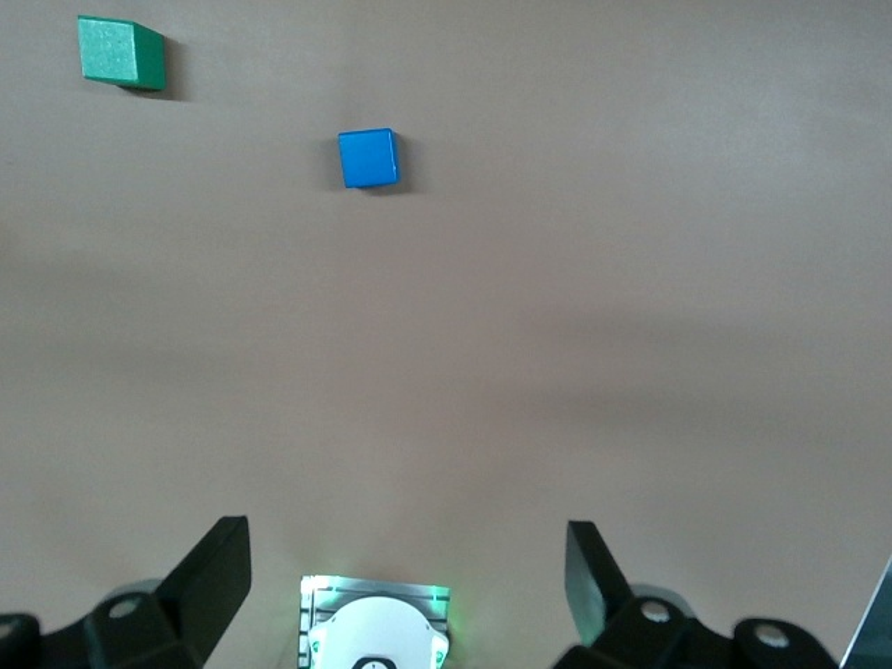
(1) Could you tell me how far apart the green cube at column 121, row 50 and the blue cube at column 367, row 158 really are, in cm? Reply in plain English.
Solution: The segment joining the green cube at column 121, row 50 and the blue cube at column 367, row 158 has a length of 22.7 centimeters.
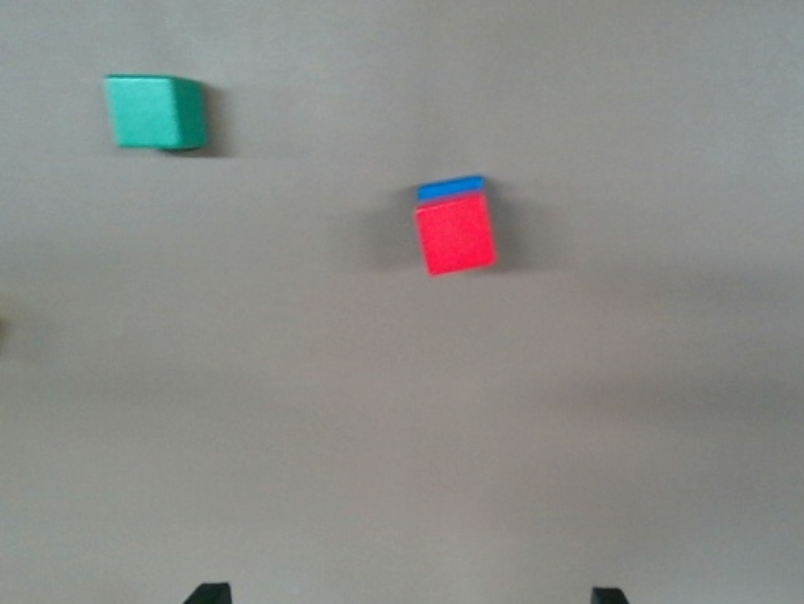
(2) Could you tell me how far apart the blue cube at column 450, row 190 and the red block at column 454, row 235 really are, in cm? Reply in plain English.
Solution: The segment joining the blue cube and the red block has a length of 4.8 centimeters.
